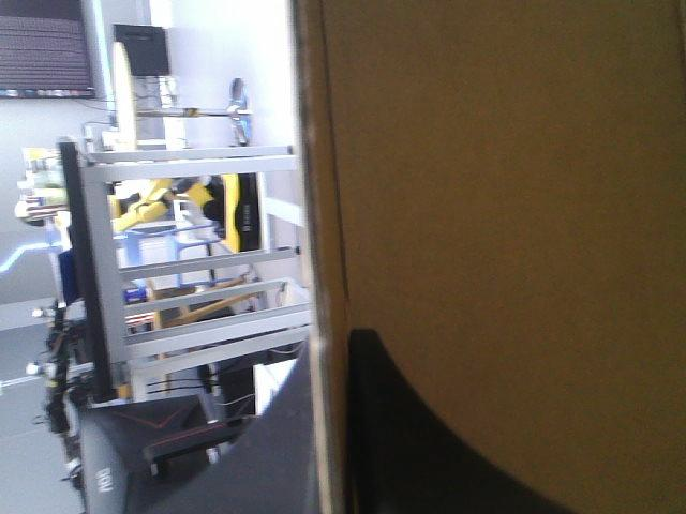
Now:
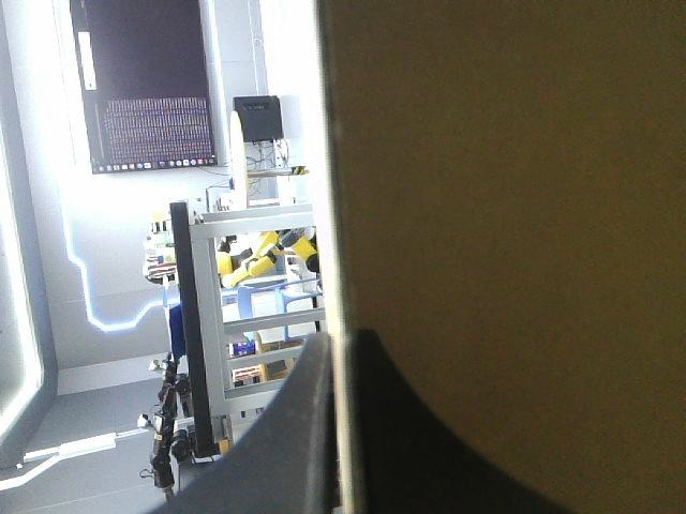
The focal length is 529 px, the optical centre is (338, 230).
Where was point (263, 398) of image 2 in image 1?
[160, 345]
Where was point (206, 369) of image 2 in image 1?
[103, 317]
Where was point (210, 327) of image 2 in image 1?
[106, 274]
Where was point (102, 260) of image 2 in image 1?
out of view
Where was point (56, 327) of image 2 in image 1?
out of view
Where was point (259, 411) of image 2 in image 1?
[159, 355]
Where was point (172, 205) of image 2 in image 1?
[60, 145]
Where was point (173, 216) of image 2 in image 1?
[61, 158]
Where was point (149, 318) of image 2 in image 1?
[23, 262]
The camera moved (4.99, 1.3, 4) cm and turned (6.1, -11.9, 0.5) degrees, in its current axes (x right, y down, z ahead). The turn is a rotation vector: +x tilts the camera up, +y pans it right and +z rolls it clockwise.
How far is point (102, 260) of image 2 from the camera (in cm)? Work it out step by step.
Same point in image 1: out of view, so can't triangulate
Estimated depth ≈ 476.6 cm
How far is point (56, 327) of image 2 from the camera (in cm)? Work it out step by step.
Same point in image 1: out of view, so can't triangulate
Estimated depth ≈ 478.3 cm
